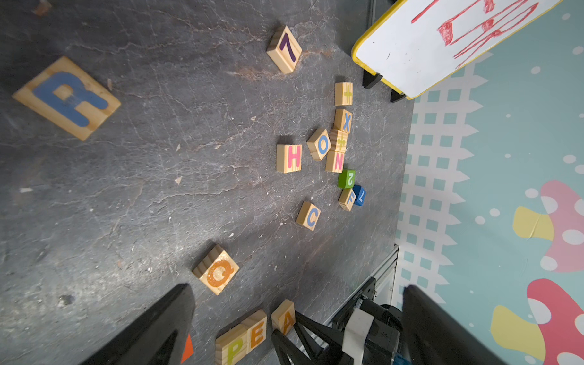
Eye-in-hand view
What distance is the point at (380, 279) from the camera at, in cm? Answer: 62.1 cm
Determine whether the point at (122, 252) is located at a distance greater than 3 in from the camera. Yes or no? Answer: yes
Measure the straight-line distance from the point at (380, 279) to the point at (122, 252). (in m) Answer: 0.634 m
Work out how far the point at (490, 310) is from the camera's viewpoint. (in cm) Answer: 57.6 cm
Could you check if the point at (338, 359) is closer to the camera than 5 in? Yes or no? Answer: no
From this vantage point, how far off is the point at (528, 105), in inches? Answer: 19.4 in
